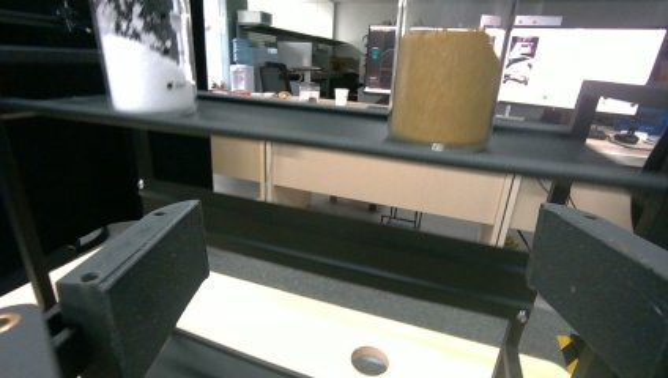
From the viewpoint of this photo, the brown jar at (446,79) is 15.7 centimetres away.
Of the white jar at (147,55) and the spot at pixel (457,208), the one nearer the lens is the white jar at (147,55).
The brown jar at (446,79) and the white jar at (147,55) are 17.4 centimetres apart.
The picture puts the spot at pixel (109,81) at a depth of 21.7 centimetres.
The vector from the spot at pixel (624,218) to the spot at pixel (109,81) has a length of 174.4 centimetres.
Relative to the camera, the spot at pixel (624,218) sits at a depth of 135.9 centimetres.
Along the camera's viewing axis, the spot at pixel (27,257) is 25.1 centimetres out.
